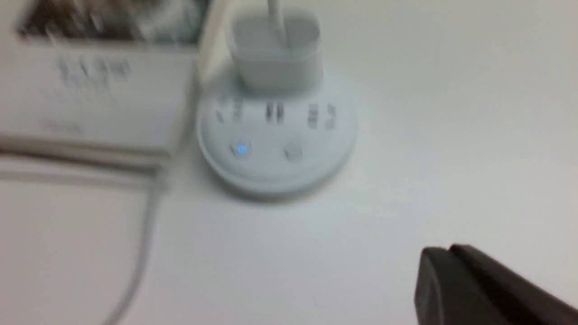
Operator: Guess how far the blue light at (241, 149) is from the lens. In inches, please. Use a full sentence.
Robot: In this image, the depth of the blue light at (241, 149) is roughly 12.9 in.
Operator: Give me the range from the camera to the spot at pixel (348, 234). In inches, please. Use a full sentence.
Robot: From where the picture was taken, the spot at pixel (348, 234) is about 12.7 in away.
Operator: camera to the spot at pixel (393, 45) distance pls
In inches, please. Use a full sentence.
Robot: The camera depth at the spot at pixel (393, 45) is 15.3 in.
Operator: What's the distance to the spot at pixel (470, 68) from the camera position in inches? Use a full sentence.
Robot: The z-distance from the camera to the spot at pixel (470, 68) is 14.5 in.
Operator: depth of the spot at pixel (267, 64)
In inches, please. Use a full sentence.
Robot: Measured from the camera, the spot at pixel (267, 64) is 12.0 in away.
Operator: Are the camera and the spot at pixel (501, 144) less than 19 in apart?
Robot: Yes.
